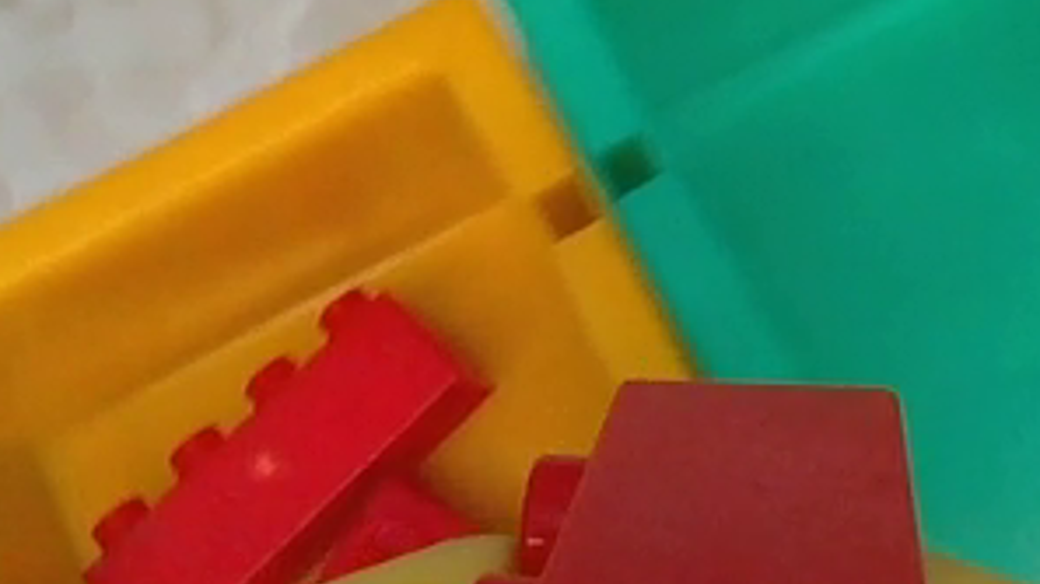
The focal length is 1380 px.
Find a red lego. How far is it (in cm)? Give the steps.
Position in the image: (257, 505)
Endpoints: (233, 435), (331, 539)
Apparent span = sqrt((331 - 233)**2 + (539 - 435)**2) = 143 px
True span ~ 2.3 cm
Distance from the camera = focal length * true span / apparent span = 1380 * 2.3 / 143 = 22.2 cm
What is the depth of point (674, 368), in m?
0.172
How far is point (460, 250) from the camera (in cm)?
25.1
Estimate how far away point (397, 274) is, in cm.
25.0
